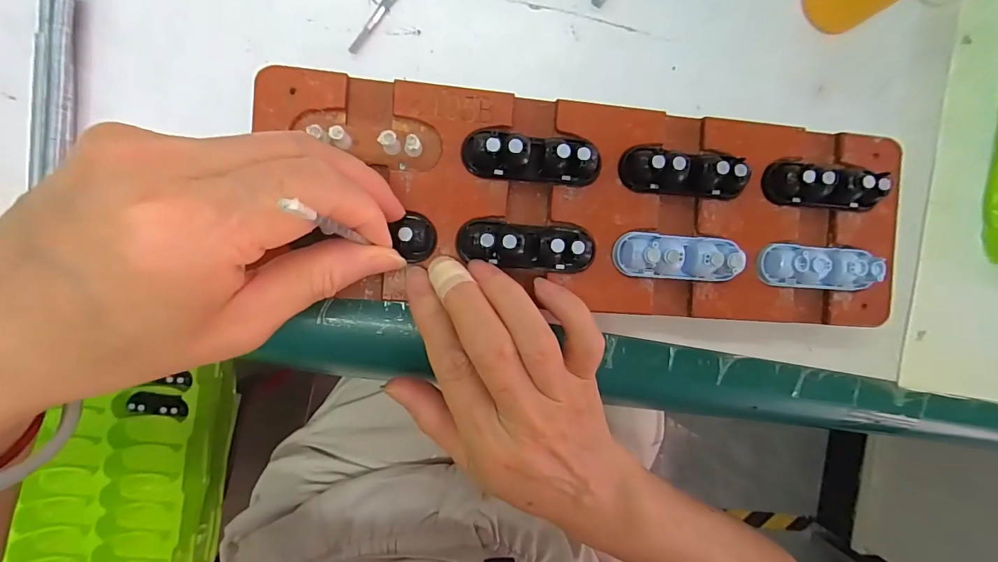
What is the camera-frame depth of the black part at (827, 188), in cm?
20.5
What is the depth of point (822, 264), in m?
0.20
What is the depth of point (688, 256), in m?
0.19
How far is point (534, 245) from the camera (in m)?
0.18
